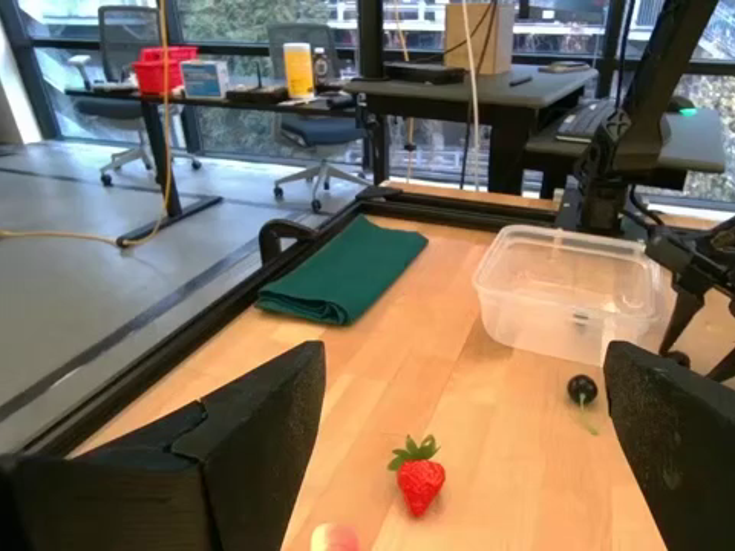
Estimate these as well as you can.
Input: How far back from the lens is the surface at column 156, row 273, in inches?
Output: 99.3
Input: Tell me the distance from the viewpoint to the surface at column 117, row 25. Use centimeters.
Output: 342.0
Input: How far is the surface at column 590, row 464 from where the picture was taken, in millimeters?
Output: 351
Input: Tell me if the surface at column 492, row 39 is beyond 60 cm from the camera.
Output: Yes
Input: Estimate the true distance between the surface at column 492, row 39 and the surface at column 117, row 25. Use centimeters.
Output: 318.5
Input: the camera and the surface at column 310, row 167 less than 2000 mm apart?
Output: No
